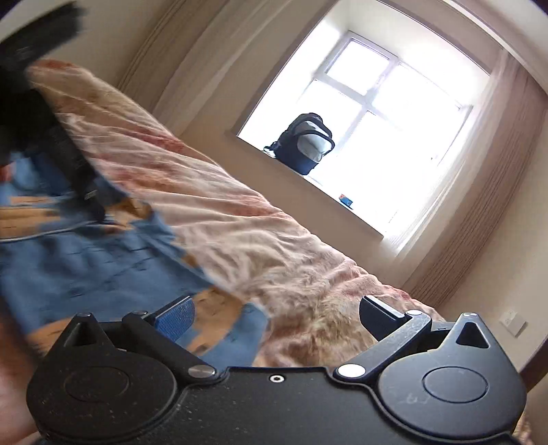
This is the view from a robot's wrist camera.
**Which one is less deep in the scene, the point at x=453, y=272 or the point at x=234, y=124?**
The point at x=453, y=272.

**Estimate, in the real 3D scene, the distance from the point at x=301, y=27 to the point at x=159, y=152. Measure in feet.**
5.6 feet.

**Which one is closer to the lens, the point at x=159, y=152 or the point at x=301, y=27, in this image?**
The point at x=159, y=152.

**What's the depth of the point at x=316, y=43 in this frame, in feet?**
5.3 feet.

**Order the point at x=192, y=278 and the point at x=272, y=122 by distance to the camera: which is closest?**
The point at x=192, y=278.

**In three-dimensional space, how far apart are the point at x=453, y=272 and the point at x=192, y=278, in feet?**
5.4 feet.

